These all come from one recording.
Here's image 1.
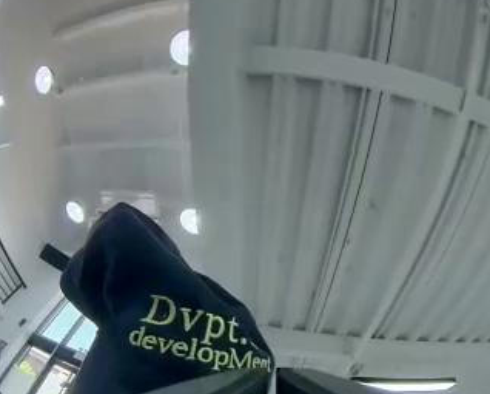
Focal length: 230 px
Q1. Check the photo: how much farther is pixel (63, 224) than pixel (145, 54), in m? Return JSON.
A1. {"value_m": 1.26}

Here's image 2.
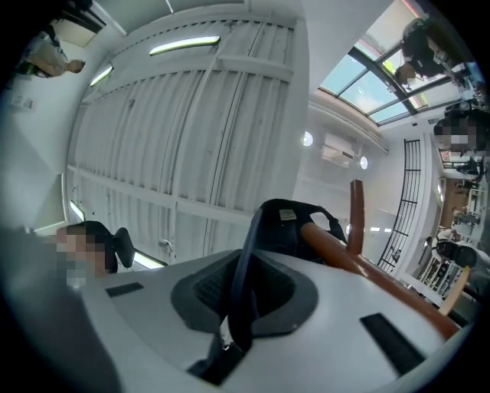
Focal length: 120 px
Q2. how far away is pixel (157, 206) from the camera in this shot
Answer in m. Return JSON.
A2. {"value_m": 1.43}

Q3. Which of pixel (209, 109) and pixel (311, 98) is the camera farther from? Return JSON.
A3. {"value": "pixel (311, 98)"}

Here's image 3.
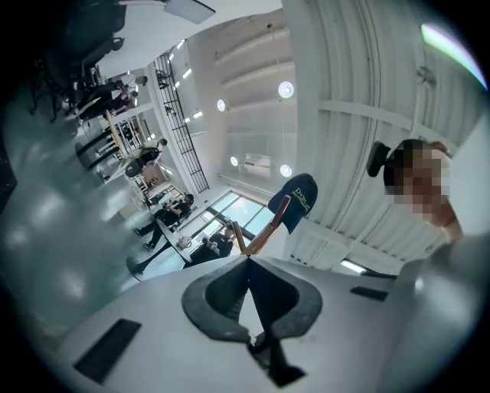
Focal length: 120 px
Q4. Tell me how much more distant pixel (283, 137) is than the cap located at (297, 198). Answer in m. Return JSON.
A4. {"value_m": 4.02}

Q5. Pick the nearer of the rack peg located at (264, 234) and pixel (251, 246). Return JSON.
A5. {"value": "pixel (251, 246)"}

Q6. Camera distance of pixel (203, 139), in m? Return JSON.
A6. {"value_m": 5.83}

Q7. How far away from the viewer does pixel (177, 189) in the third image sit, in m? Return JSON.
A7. {"value_m": 7.11}

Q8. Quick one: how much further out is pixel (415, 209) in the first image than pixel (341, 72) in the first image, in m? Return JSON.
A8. {"value_m": 0.29}

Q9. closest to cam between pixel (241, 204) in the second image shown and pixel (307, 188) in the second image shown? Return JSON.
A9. {"value": "pixel (241, 204) in the second image shown"}

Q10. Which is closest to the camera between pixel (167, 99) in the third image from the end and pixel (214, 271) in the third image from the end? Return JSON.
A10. {"value": "pixel (214, 271) in the third image from the end"}

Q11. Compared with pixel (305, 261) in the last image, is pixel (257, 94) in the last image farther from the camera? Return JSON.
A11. {"value": true}

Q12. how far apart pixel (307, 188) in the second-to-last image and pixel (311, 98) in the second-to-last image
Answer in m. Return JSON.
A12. {"value_m": 3.38}

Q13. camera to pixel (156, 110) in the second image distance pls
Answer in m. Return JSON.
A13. {"value_m": 1.26}

